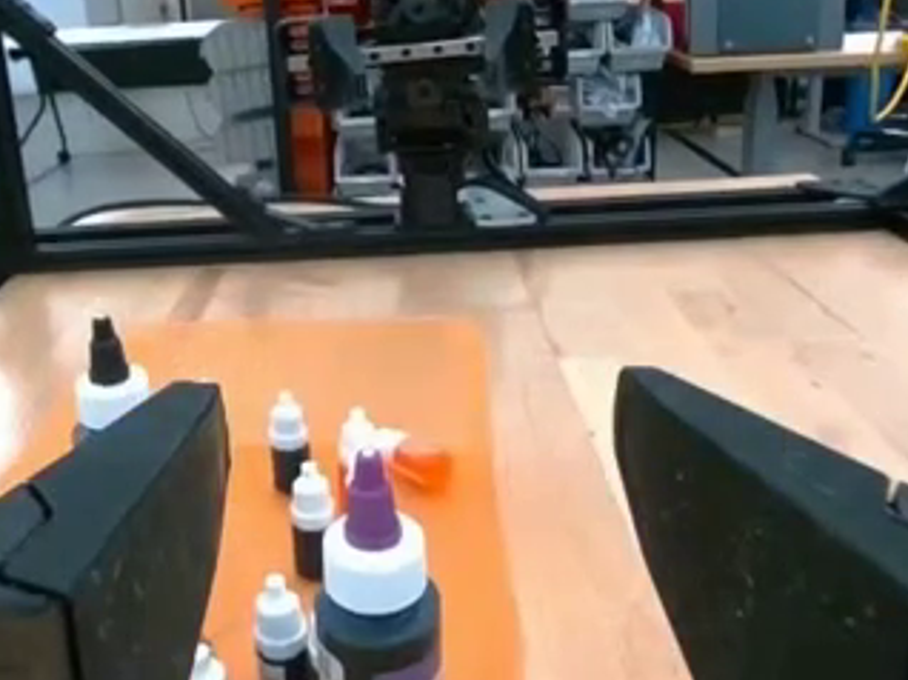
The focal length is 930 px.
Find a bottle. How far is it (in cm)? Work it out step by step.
Location: (378, 598)
Edges: (326, 574), (426, 574)
Size in the image = 426 - 326 = 100 px
Actual size ~ 2.6 cm
Distance from the camera = focal length * actual size / size in the image = 930 * 2.6 / 100 = 24.2 cm
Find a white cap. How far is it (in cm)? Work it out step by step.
Location: (278, 601)
Edges: (281, 575), (281, 658)
Size in the image = 658 - 575 = 83 px
Actual size ~ 2.6 cm
Distance from the camera = focal length * actual size / size in the image = 930 * 2.6 / 83 = 29.1 cm
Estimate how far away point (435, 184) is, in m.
0.75
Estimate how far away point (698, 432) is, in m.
0.09
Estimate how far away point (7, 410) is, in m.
0.54
